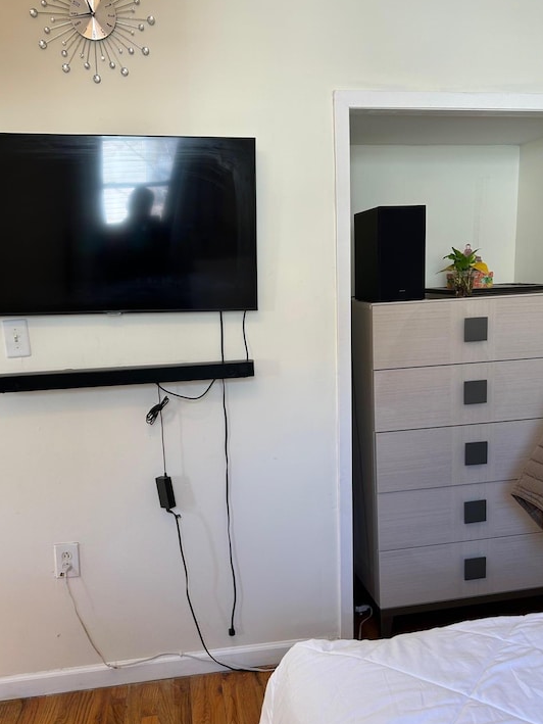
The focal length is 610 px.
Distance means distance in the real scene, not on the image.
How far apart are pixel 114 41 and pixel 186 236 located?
1.97 feet

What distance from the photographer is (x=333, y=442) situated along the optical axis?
214 cm

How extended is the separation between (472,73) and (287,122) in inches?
25.4

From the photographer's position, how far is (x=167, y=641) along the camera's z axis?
7.01 ft

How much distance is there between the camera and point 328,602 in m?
2.21

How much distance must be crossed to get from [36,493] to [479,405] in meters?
1.58

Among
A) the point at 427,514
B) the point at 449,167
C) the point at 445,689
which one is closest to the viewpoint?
the point at 445,689

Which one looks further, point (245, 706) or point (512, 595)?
point (512, 595)

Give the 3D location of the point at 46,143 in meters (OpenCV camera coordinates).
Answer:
(-0.65, -0.63, 1.81)

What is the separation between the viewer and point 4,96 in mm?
1834

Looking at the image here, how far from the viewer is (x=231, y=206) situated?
1930mm

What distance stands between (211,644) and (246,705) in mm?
249

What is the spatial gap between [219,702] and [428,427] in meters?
1.19

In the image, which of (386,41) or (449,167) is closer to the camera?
(386,41)

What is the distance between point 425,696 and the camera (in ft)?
3.42

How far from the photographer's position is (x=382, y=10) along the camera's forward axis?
6.48ft

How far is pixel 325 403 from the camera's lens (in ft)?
6.97

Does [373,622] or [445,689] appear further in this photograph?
[373,622]

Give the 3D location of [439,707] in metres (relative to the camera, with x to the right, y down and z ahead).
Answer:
(0.29, 0.59, 1.02)

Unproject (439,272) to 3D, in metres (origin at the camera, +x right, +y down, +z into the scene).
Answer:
(0.74, -0.39, 2.69)

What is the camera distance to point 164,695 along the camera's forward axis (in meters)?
2.05

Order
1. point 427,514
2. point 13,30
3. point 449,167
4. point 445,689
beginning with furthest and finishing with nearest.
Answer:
1. point 449,167
2. point 427,514
3. point 13,30
4. point 445,689

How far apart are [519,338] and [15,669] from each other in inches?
83.5
